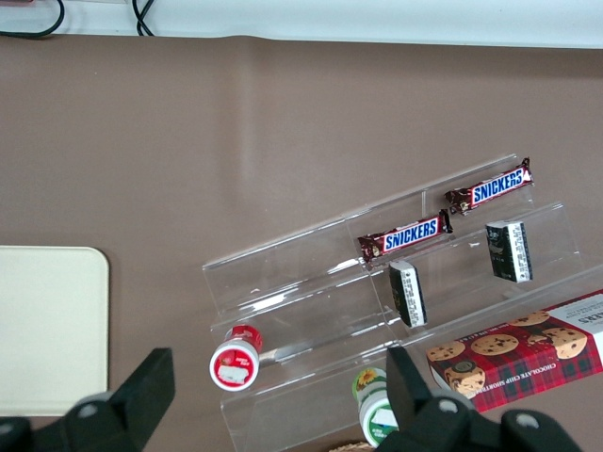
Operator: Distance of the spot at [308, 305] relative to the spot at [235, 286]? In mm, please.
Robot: 118
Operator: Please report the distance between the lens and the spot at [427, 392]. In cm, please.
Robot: 11
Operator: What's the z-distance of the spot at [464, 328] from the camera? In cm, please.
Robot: 54
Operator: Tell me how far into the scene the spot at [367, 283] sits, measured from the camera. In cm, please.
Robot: 58
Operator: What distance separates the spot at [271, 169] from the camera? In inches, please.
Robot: 23
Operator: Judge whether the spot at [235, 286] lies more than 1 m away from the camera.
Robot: Nope.
